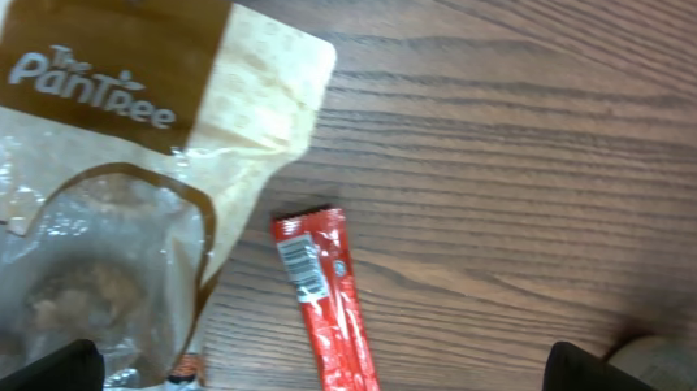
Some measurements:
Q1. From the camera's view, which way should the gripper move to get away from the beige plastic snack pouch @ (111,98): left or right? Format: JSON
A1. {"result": "right"}

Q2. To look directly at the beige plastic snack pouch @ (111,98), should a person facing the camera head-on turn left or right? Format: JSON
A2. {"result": "right"}

